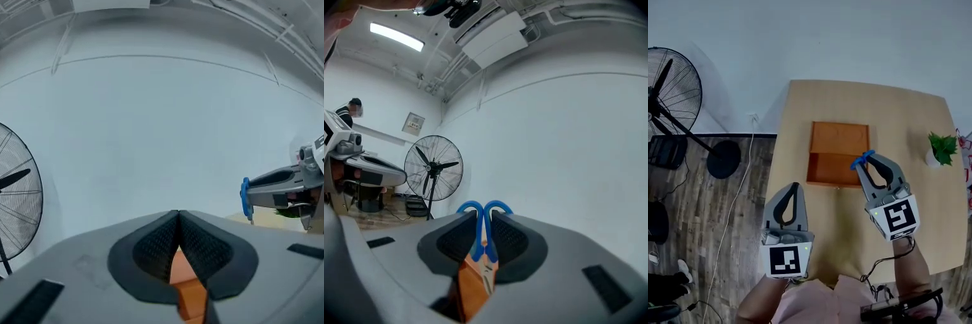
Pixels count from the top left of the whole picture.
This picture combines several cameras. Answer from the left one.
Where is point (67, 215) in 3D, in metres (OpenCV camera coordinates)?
(-0.571, 0.331, 0.635)

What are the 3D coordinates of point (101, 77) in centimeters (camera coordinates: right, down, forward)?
(-46.8, -62.1, 76.2)

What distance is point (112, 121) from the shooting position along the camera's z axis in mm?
736

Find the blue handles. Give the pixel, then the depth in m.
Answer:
(245, 196), 0.169 m

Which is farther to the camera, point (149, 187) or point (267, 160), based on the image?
point (267, 160)

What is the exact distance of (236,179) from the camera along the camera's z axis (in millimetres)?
793

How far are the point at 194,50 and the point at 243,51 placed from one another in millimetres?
829

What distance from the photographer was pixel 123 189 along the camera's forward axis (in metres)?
0.698

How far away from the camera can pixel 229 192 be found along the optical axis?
775mm

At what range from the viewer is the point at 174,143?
76.8cm

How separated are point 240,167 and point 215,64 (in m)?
1.015

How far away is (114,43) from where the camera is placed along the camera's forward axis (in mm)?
817

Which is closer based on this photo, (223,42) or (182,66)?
(182,66)

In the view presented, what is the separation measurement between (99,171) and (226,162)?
826mm

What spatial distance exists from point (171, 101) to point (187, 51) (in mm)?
649

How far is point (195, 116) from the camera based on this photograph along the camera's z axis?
2.662 ft

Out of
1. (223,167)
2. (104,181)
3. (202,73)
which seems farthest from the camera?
(202,73)

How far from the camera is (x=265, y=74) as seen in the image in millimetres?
1029
